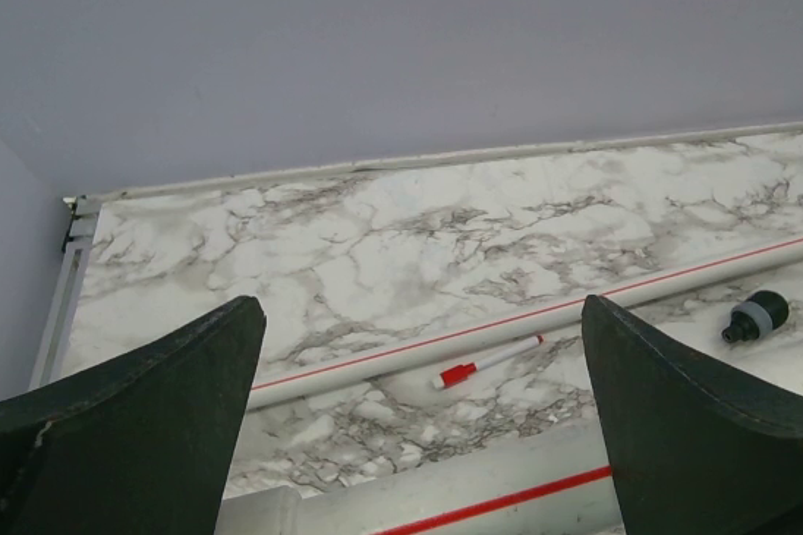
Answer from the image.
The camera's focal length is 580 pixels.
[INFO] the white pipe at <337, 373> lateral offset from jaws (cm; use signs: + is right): -10
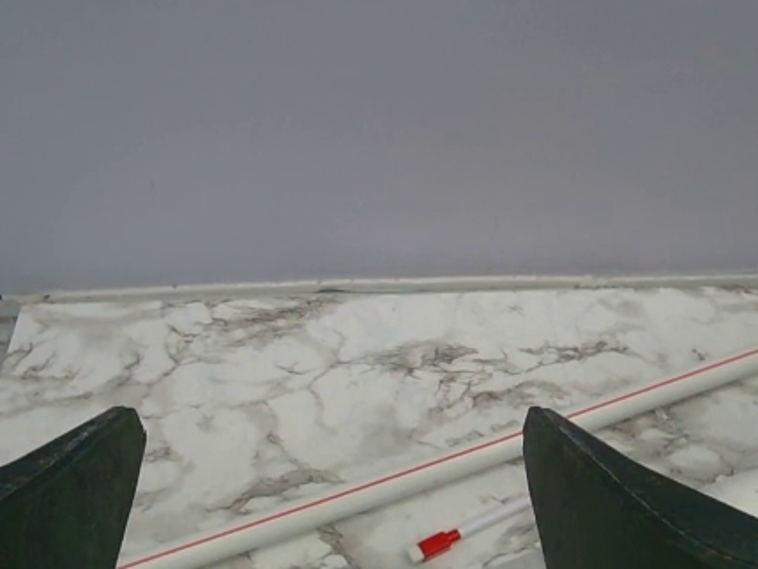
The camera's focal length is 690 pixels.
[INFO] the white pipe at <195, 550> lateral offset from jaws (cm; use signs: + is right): -12
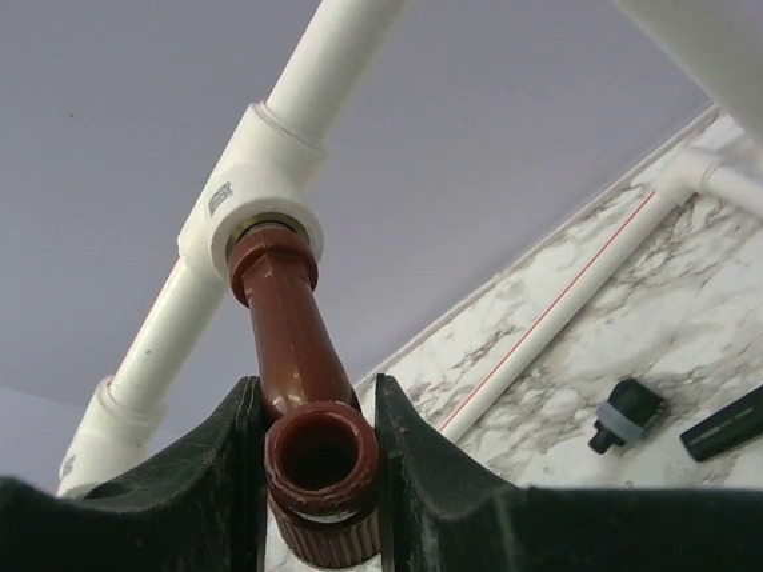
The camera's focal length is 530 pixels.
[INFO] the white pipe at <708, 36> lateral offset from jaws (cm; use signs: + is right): +13
